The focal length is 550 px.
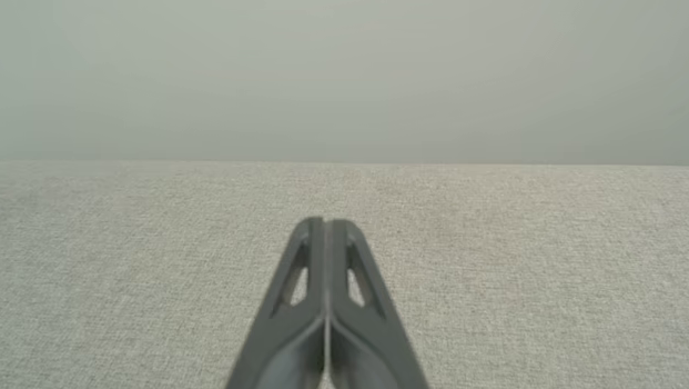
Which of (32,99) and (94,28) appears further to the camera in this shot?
(32,99)

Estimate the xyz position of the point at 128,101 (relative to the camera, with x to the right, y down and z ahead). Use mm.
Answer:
(-296, -126, 718)

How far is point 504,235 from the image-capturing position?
0.357 meters

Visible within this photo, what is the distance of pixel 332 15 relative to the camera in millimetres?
616

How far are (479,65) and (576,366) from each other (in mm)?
431

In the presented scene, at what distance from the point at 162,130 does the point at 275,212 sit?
0.417 m

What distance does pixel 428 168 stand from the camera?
1.473 feet

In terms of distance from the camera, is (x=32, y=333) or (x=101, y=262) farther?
(x=101, y=262)

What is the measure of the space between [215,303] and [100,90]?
0.526 metres

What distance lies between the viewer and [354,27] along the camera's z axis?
2.041 feet

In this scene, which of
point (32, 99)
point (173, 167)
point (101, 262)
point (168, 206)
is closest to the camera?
point (101, 262)

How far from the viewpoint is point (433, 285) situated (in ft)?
1.030

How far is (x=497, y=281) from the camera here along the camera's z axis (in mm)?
315

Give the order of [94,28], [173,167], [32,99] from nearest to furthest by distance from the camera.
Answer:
[173,167], [94,28], [32,99]

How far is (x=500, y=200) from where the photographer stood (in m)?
0.398

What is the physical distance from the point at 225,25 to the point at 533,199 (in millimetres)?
423

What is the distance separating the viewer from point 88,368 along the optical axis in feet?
0.881

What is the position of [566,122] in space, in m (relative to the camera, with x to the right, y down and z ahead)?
(0.258, -0.084, 0.653)

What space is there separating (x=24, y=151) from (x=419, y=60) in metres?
0.604

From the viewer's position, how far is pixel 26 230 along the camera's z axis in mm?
376

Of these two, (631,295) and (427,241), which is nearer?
(631,295)

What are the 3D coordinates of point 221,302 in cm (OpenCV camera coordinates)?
(-7.0, 6.1, 30.4)

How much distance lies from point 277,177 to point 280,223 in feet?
0.266
